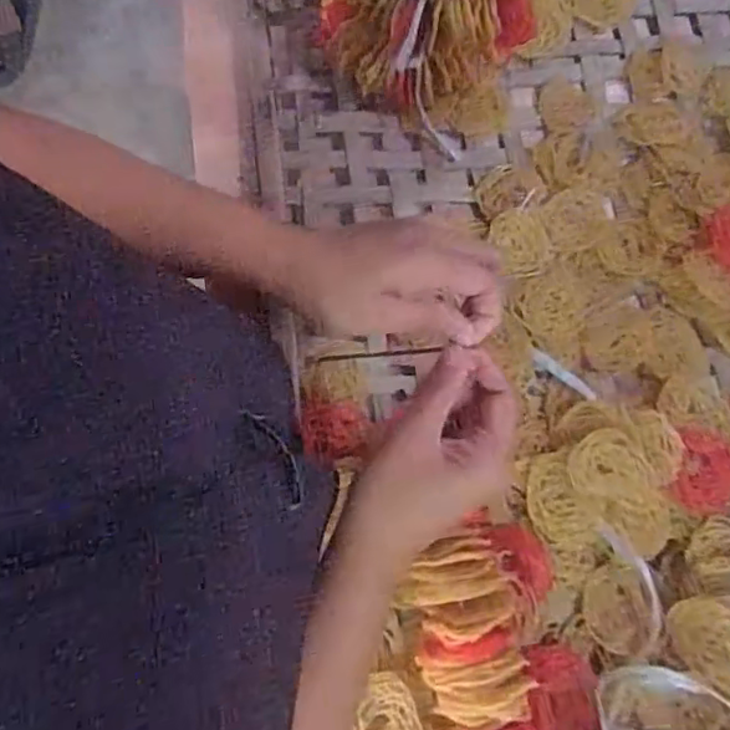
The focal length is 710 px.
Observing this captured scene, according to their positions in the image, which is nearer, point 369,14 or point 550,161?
point 369,14

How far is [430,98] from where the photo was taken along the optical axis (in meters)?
0.618

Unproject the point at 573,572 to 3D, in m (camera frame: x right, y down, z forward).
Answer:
(0.157, 0.149, 0.581)

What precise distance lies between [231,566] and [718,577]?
381mm

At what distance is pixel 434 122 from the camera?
0.635 metres

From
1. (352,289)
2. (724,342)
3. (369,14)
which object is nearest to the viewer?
(352,289)

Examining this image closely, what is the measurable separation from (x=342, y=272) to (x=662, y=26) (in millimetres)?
496

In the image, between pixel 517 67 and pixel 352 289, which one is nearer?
pixel 352 289

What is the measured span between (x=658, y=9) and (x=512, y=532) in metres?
0.515

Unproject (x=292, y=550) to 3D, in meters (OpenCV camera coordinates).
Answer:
(-0.037, 0.089, 0.385)

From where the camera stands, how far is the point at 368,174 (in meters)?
0.633

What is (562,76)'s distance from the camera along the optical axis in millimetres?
649

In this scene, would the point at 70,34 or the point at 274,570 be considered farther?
the point at 70,34

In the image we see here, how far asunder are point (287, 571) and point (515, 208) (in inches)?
15.03

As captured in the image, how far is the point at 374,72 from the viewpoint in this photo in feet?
1.921

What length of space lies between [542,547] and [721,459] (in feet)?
0.523

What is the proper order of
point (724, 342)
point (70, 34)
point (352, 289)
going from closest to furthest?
point (352, 289) < point (724, 342) < point (70, 34)

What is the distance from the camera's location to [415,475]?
0.388 meters

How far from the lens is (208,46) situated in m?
0.658

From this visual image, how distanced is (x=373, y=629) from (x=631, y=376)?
1.141 feet

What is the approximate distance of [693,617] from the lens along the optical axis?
0.562 meters

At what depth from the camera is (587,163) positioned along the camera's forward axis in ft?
2.095

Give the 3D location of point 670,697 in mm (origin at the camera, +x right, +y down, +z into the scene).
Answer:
(217, 227, 567)
